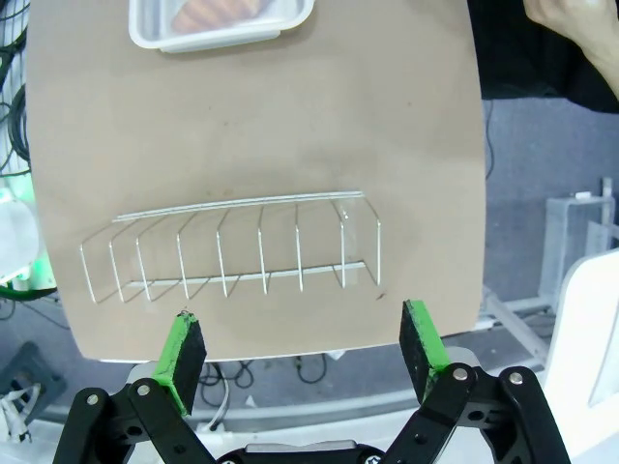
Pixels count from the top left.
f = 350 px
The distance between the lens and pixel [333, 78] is 364 mm.
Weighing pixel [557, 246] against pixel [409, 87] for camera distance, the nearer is pixel [409, 87].
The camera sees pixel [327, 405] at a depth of 1535 mm.
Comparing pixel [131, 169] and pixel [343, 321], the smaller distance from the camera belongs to pixel [131, 169].
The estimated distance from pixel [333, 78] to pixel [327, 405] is 1519 mm.
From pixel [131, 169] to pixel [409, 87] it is 341 mm.
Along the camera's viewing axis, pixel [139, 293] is 422 mm out.
